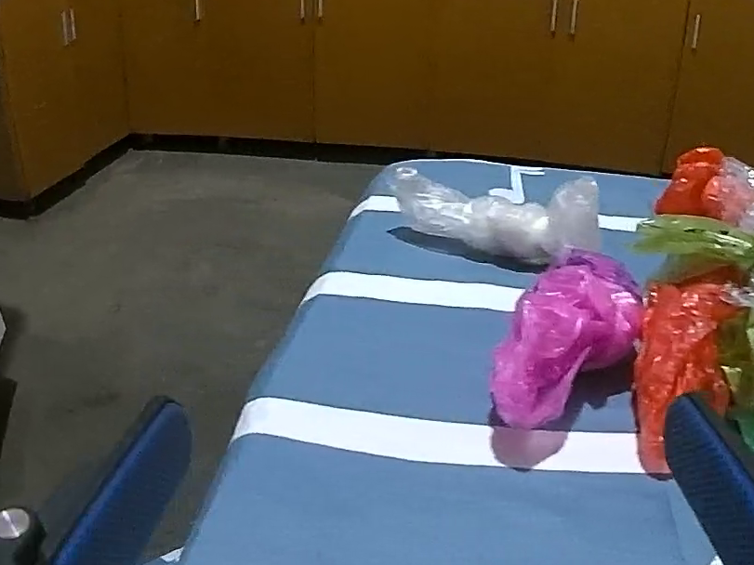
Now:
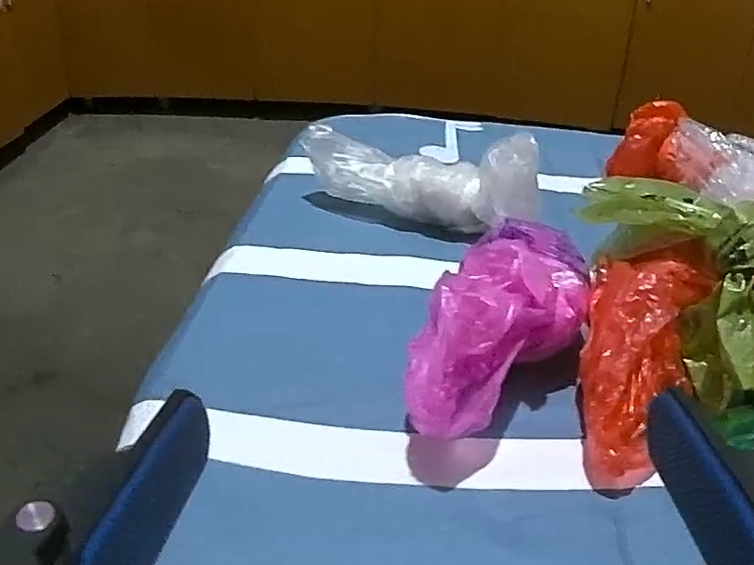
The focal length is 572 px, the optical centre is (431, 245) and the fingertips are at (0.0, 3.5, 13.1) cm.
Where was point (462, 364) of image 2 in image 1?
[540, 365]
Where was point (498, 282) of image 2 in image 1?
[569, 298]
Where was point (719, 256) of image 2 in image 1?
[749, 278]
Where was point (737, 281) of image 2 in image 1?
out of view
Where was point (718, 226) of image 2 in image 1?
[748, 253]
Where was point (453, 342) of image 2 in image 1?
[533, 346]
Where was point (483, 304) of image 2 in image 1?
[558, 316]
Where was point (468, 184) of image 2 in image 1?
[536, 221]
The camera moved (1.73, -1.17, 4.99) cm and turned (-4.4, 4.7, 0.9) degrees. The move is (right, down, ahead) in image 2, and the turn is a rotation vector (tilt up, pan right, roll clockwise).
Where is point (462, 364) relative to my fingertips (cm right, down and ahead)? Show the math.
In image 1: (540, 365)
Lens distortion: small
With the camera's turn undone = (540, 365) rotated by (4.4, -4.7, -0.9) degrees = (492, 317)
Shift in y = 317 - 364 = -47 px
Pixels from centre = 317 - 245 = 72 px
Depth = (focal length · move down - pixels from centre · move ahead) / shift = (572 · (-1.17) - 72 · 4.99) / (-47) = (-669.24 - 359.28) / (-47) = -1028.52 / (-47) = 21.9 cm
Right of the camera = (x - centre x) · depth / focal length = (462 - 431) · 21.9 / 572 = 1.2 cm
Down from the camera = (y - centre y) · depth / focal length = (364 - 245) · 21.9 / 572 = 4.6 cm
Offset = (right, down, depth) - fingertips = (1.2, 4.6, 21.9) - (0.0, 3.5, 13.1) = (1.2, 1.1, 8.8) cm
Is that point where the fingertips would close? no
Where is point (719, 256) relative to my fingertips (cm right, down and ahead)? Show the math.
In image 1: (749, 278)
Lens distortion: too large to triangulate
Estimated depth ≈ 22.5 cm
Right of the camera ≈ 12.4 cm
Down from the camera ≈ 0.5 cm
Offset = (right, down, depth) - fingertips = (12.4, 0.5, 22.5) - (0.0, 3.5, 13.1) = (12.4, -3.0, 9.4) cm
Is that point where the fingertips would close? no
